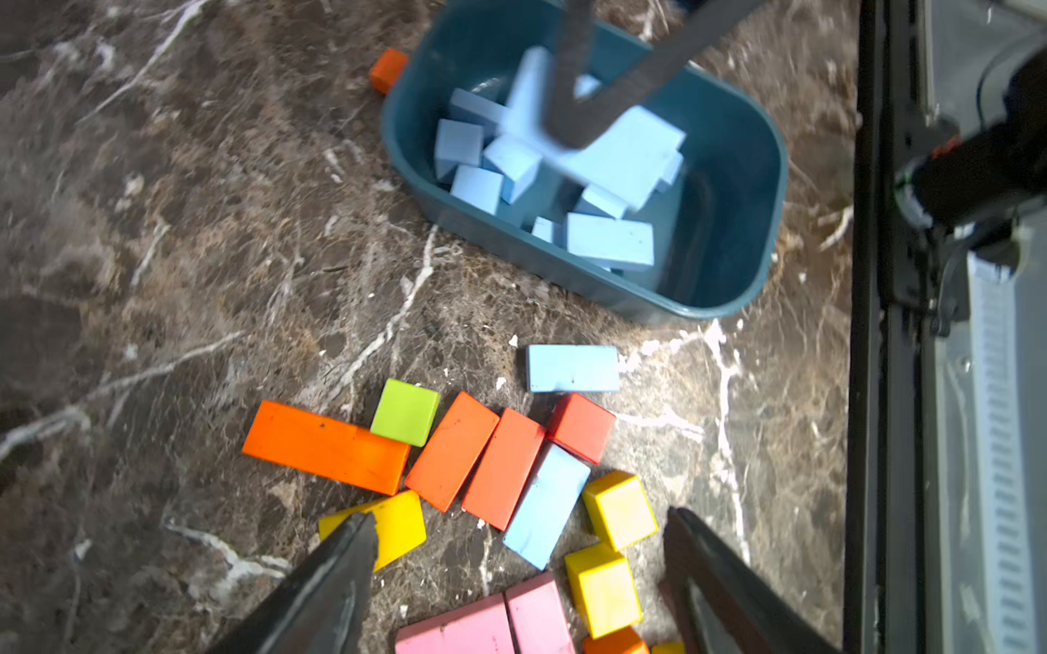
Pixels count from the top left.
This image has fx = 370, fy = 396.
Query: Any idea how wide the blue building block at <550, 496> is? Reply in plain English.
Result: Best guess: 1.2 in.
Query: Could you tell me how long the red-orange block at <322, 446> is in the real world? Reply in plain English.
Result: 3.5 in end to end.
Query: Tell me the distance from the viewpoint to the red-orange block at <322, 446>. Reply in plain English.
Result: It's 8.3 in away.
